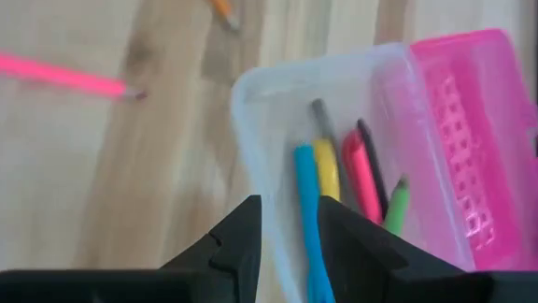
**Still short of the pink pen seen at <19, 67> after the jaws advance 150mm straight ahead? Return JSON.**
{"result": false}

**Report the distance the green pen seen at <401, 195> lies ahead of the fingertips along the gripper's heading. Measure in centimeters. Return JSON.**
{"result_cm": 9.8}

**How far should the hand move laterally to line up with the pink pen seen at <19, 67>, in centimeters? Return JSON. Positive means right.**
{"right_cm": -13.2}

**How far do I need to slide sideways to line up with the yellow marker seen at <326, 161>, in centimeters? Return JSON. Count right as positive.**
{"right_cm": 3.2}

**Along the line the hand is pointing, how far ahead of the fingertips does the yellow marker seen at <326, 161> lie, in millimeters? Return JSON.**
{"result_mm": 90}

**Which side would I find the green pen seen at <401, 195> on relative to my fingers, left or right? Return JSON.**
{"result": "right"}

